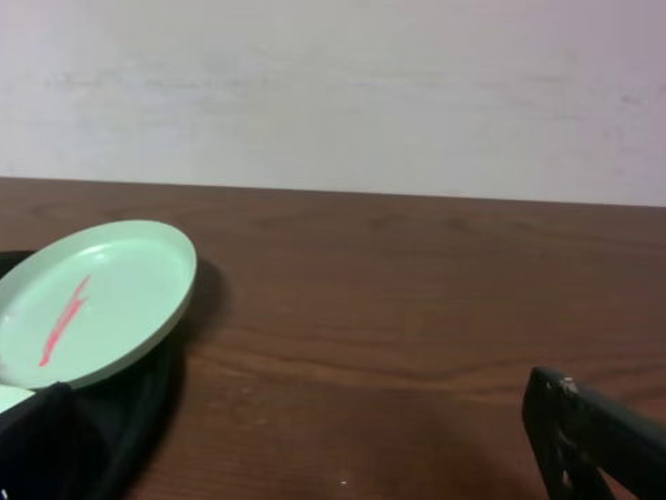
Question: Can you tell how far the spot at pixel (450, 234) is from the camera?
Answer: Roughly 524 mm.

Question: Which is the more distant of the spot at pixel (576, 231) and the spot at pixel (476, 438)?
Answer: The spot at pixel (576, 231).

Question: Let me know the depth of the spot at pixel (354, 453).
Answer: Roughly 277 mm.

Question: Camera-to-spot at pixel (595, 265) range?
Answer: Roughly 475 mm.

